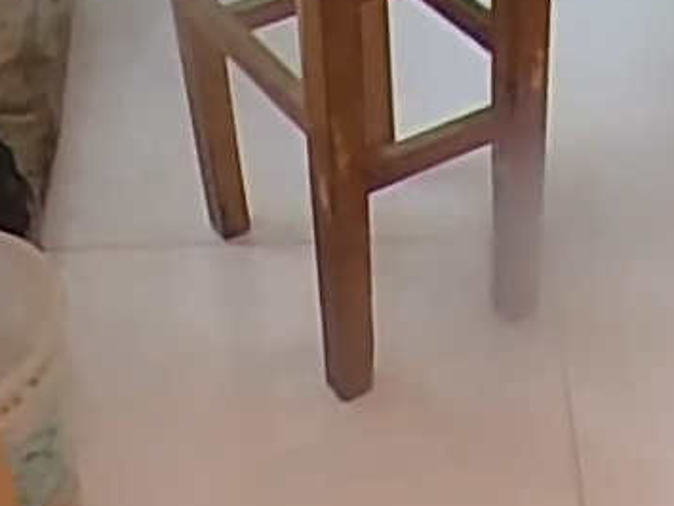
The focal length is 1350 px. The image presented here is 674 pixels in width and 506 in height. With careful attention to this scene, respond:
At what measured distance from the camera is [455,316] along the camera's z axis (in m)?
1.219

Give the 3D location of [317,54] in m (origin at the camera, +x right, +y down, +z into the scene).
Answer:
(-0.015, -0.146, 0.995)

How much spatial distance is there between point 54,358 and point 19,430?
2.26 inches

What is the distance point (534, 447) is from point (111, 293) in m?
0.433

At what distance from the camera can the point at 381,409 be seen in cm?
121.7

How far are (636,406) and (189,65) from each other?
561 millimetres

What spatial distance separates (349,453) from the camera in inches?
48.12

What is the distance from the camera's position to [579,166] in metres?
1.293

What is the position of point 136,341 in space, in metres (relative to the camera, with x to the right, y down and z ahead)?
(-0.190, 0.084, 1.276)

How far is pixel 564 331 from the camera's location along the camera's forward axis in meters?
1.294

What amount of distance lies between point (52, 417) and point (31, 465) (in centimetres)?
3.8

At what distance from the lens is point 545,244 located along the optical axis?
4.095 feet

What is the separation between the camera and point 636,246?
133.5cm

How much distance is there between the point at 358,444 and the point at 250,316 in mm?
171

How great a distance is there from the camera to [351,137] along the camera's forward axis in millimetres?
1060

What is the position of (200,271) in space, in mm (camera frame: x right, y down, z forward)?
(-134, 18, 1334)

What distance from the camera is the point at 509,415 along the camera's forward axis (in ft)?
4.185

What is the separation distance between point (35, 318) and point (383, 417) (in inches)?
14.07
